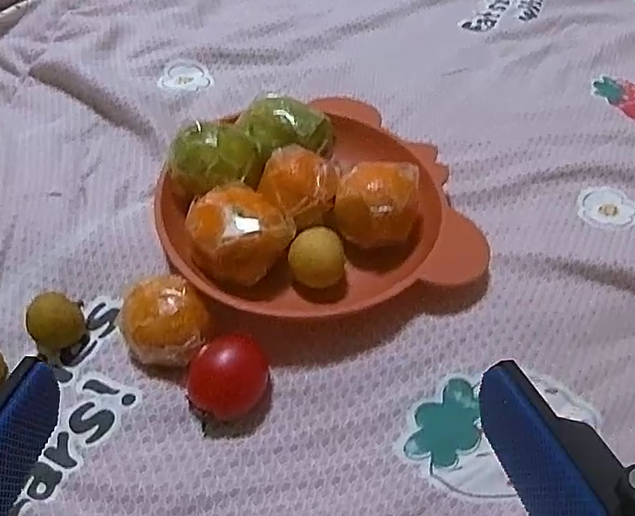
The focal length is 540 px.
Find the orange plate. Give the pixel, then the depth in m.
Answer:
[458, 256], 0.217 m

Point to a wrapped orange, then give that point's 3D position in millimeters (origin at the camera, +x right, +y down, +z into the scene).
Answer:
(166, 321), at (-58, 25, 200)

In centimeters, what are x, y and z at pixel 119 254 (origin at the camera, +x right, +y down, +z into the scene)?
(-9.3, -0.1, 24.1)

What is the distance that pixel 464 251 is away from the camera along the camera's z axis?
21.9 cm

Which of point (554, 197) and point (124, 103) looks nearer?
point (554, 197)

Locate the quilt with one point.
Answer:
[624,343]

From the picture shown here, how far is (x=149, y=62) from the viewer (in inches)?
12.99

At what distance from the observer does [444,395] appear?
19.6 cm

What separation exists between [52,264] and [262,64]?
193 mm

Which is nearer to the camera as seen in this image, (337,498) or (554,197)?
(337,498)

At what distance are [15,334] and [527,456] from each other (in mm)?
214

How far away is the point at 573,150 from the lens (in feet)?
0.936

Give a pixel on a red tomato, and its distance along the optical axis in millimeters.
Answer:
(228, 375), 188 millimeters

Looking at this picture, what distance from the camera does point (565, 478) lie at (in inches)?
3.08

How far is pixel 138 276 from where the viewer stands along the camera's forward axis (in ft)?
0.777

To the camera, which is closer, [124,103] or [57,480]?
[57,480]

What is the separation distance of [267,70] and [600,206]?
0.223 m

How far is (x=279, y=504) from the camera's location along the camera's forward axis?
0.567ft

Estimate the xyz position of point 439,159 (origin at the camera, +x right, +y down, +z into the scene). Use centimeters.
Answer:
(6.7, -5.3, 28.5)

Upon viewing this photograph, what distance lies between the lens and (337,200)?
236mm

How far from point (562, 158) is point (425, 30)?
16.3cm
